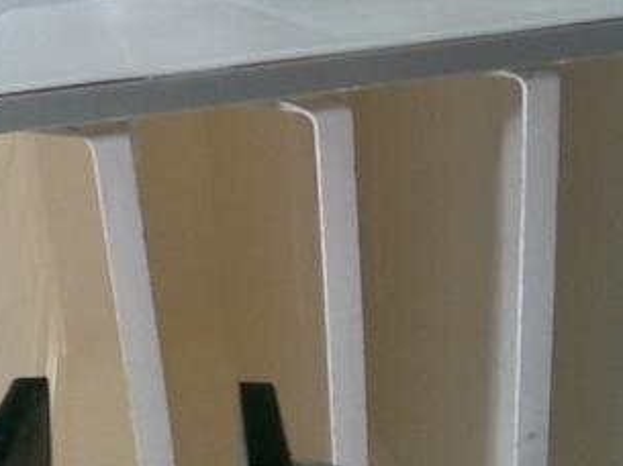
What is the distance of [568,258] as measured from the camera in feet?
1.005

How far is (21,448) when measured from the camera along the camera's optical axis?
5.44 inches

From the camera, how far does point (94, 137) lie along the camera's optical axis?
0.220m

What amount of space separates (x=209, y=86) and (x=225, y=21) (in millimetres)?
107

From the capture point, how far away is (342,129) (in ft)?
0.793

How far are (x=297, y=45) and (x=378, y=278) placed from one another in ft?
0.313

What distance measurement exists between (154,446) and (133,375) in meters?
0.028

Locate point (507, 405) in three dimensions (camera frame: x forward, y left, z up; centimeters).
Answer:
(30.8, -6.9, -6.2)

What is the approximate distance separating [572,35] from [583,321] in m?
0.120

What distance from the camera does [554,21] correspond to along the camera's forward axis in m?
0.245

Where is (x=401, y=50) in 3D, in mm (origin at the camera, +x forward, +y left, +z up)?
(231, -25, 53)

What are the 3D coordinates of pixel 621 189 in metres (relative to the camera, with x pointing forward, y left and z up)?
(0.304, -0.110, 0.017)

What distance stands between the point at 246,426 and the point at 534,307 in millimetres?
165

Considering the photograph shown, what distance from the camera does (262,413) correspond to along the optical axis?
151 mm

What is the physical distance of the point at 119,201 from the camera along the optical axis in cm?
22.9

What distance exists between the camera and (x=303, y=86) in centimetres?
22.8

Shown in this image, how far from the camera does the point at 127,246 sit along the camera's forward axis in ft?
0.773

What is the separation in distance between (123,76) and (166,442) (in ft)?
0.403
